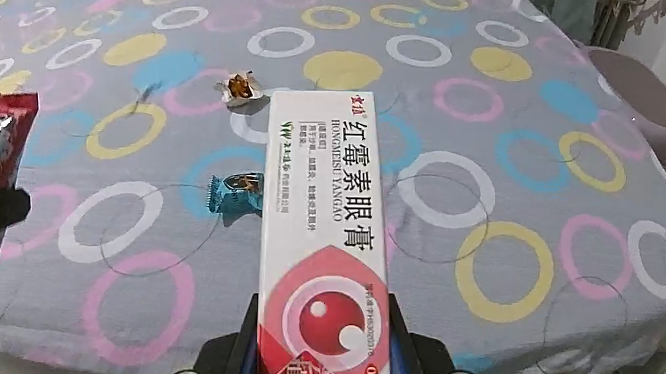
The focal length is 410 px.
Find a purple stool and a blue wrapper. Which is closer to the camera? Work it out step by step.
Purple stool: pixel (650, 108), depth ≈ 57.5 cm
Blue wrapper: pixel (236, 191), depth ≈ 36.0 cm
Comparison: 36.0 < 57.5
Closer: blue wrapper
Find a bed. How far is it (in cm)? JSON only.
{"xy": [458, 285], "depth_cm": 33.3}
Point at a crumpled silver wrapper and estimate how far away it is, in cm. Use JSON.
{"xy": [241, 88], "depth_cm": 49.1}
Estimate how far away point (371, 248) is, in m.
0.10
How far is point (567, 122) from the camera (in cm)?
49.7
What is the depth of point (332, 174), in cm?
11.3
